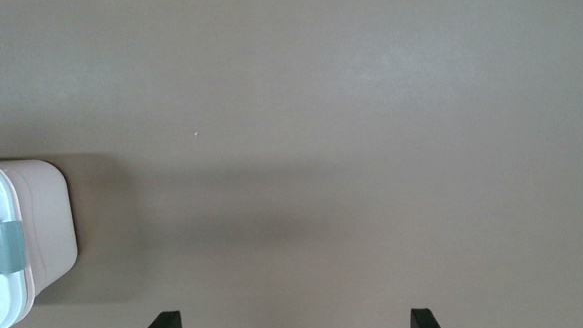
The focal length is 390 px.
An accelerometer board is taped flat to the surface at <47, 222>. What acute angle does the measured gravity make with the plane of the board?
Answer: About 11 deg.
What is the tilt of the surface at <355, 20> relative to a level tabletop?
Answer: About 0 deg.
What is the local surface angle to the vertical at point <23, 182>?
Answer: About 16 deg.
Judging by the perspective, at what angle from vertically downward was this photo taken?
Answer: About 12 deg.
